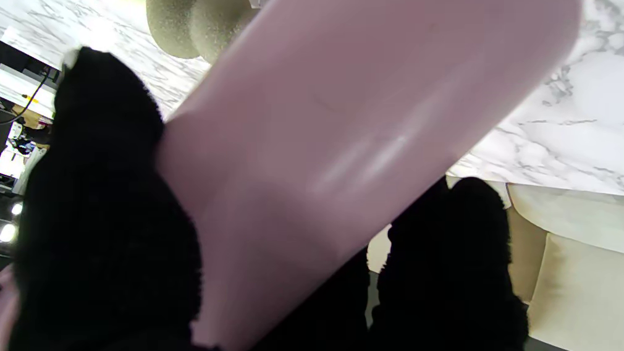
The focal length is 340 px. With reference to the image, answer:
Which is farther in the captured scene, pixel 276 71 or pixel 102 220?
pixel 276 71

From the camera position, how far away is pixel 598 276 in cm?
41.7

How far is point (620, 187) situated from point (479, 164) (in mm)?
124

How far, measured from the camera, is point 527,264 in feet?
1.553

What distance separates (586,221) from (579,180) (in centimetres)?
17.0

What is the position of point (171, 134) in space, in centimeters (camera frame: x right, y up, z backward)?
(-3.6, 1.0, -8.8)

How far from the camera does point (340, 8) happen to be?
0.259ft

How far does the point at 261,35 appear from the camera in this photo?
0.283 ft

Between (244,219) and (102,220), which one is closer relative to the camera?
(102,220)

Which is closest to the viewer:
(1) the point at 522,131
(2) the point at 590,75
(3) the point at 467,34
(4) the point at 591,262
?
(3) the point at 467,34

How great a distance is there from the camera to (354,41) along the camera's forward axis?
0.079m

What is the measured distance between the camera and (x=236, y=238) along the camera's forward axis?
0.085 m

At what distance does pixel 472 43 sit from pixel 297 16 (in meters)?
0.041

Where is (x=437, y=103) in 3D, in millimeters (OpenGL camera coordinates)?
(31, 18, -84)

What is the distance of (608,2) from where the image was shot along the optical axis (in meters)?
0.152

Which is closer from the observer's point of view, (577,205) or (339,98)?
(339,98)

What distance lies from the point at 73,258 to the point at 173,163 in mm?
36

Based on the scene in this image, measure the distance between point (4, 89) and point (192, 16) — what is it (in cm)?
130.1

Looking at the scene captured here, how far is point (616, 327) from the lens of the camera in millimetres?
389

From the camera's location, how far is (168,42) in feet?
0.759

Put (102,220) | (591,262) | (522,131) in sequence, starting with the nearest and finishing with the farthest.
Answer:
(102,220) → (522,131) → (591,262)

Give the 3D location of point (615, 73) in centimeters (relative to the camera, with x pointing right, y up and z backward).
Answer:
(16.9, 5.7, -18.7)

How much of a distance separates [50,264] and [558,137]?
32.3 cm
